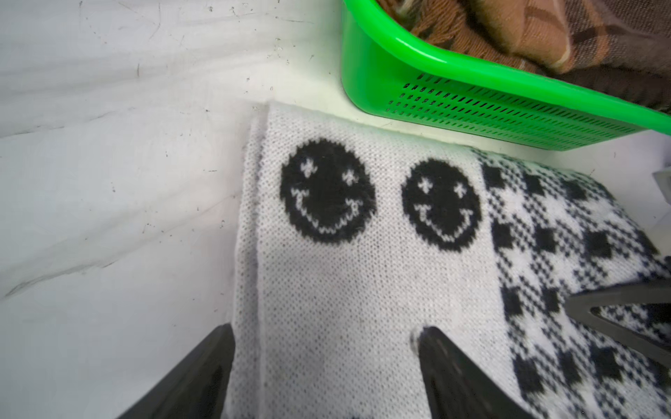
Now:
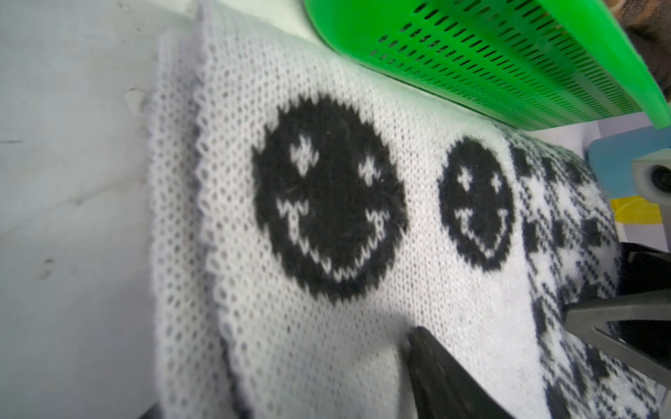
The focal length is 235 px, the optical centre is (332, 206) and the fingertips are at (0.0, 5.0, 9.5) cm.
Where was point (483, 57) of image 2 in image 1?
[465, 103]
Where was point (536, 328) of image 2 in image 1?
[505, 307]
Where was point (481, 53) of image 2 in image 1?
[462, 102]
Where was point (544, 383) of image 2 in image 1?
[512, 354]
